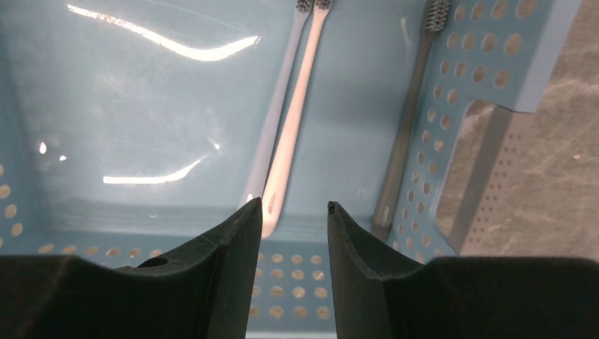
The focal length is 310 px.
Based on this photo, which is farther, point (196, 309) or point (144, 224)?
point (144, 224)

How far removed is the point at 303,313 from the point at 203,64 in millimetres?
169

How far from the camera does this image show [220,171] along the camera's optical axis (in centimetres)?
22.1

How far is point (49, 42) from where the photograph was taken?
180mm

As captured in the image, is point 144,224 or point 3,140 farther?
point 144,224

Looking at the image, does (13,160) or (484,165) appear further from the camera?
(13,160)

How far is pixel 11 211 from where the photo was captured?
0.649ft

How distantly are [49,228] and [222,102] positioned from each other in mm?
163

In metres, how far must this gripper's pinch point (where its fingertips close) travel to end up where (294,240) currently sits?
0.106

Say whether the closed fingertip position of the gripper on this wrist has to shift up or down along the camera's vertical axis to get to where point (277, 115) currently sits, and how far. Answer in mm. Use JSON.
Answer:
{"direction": "up", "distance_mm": 54}

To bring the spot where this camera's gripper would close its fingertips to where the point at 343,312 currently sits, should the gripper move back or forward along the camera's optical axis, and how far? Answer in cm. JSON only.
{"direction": "back", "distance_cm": 6.7}

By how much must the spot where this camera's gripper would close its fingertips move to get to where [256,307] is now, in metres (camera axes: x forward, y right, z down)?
(0.042, -0.024, 0.068)

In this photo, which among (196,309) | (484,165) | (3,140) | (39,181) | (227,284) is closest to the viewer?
(196,309)

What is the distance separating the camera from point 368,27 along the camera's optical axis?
0.190 meters

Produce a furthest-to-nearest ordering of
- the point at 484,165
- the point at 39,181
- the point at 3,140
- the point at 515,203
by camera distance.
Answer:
the point at 515,203 > the point at 39,181 > the point at 3,140 > the point at 484,165

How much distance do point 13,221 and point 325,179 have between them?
0.211m

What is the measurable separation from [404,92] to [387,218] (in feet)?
0.317

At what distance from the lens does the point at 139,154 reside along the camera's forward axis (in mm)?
212

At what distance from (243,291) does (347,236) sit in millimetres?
42

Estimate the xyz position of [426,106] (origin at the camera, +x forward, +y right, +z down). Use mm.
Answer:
(201, 80, -41)

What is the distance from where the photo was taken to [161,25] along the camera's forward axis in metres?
0.180

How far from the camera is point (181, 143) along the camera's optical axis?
8.29 inches

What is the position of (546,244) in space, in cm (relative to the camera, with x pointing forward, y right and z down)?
(27.8, 22.1, 7.0)

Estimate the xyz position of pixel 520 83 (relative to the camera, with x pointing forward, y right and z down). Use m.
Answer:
(0.130, 0.092, -0.036)

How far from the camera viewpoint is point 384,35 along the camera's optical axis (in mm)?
193

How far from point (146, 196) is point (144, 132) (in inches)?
1.97

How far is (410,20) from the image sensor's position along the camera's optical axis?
191 mm
